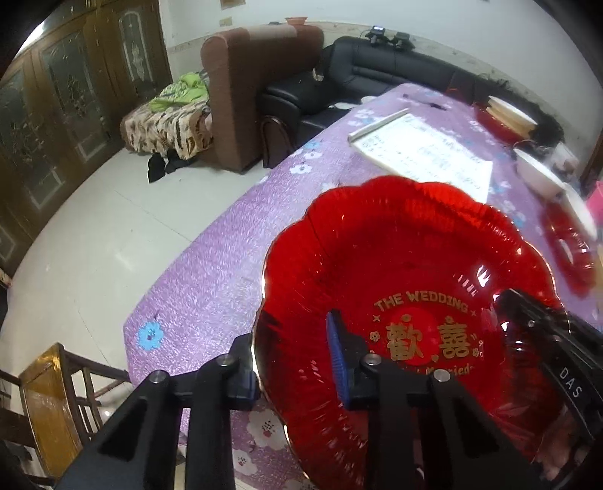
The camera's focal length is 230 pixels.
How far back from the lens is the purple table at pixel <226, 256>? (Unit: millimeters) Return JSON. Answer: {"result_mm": 155}
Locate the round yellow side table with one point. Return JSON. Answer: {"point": null}
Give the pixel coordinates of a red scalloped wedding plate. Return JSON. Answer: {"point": [396, 256]}
